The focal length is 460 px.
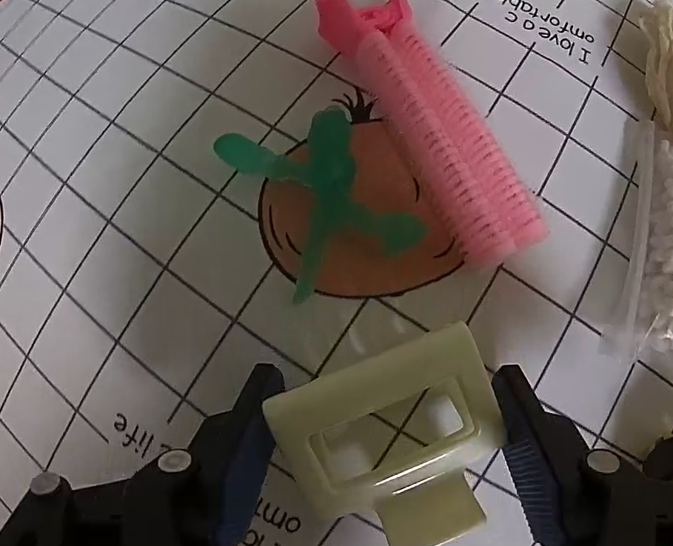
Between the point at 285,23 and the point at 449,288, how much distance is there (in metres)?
0.118

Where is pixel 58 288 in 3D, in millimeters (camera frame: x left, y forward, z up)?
(98, 139, -6)

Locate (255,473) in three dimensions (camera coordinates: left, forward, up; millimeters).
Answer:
(18, 91, -43)

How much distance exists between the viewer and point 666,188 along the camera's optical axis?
0.120 m

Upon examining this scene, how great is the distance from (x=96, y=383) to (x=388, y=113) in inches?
4.97

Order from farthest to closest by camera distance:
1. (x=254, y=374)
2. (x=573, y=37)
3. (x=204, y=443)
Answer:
1. (x=573, y=37)
2. (x=254, y=374)
3. (x=204, y=443)

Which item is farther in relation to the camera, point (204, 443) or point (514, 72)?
point (514, 72)

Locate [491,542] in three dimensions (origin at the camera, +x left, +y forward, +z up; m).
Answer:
(-0.045, 0.116, -0.083)

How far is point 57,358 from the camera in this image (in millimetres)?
134

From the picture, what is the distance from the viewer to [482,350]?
0.423 ft

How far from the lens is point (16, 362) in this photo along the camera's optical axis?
0.134 m

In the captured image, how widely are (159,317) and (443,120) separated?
10.4 cm

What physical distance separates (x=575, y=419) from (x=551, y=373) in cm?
1.8

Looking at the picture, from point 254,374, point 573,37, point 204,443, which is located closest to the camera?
point 204,443

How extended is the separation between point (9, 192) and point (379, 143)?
0.149 m

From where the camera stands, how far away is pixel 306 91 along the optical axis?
150 mm

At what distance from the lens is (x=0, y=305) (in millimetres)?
139

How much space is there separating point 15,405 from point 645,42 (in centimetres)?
30.1

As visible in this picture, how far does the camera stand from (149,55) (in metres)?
0.158

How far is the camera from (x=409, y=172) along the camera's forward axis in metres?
0.141

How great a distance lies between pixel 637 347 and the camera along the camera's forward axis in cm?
11.3

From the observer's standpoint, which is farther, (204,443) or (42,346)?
(42,346)
